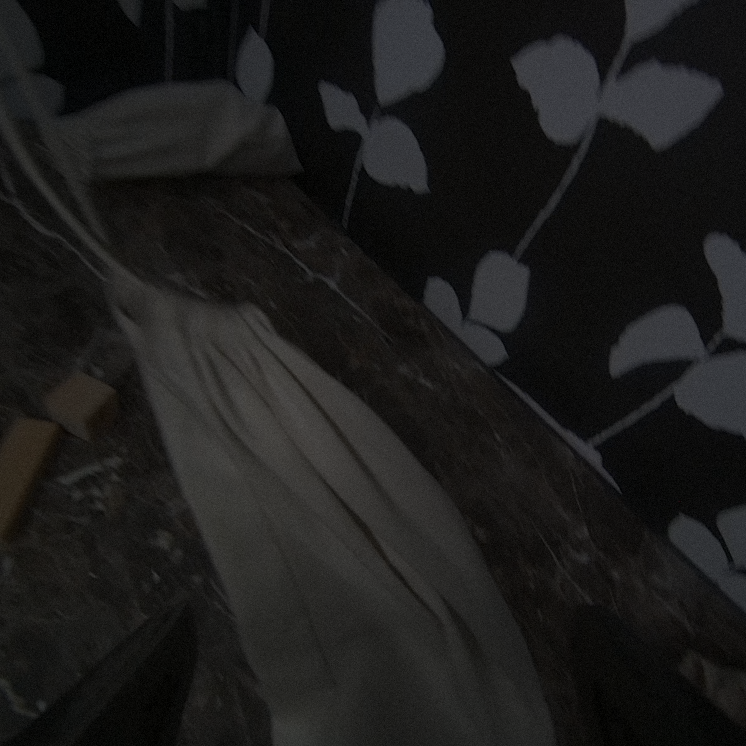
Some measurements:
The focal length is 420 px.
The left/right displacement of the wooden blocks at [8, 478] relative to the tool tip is 235 millimetres to the left.
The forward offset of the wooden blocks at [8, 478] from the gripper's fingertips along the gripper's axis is 146 millimetres.
